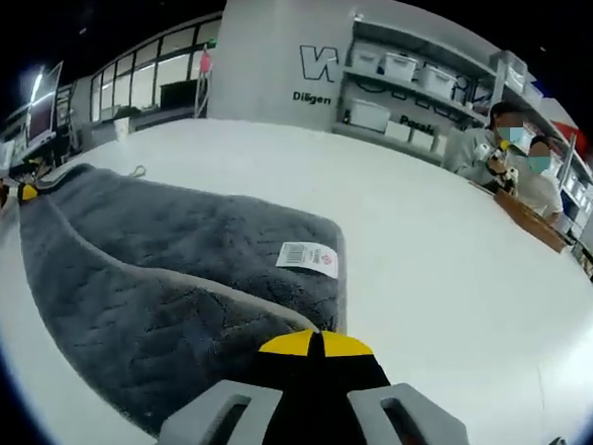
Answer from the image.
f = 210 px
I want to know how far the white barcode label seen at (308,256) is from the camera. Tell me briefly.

The z-distance from the camera to the white barcode label seen at (308,256) is 0.173 m.

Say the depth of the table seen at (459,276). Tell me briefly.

The z-distance from the camera to the table seen at (459,276) is 0.182 m.

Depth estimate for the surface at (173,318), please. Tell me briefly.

From the viewpoint of this photo, the surface at (173,318) is 0.107 m away.

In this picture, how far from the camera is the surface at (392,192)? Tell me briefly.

Measured from the camera, the surface at (392,192) is 0.356 m away.

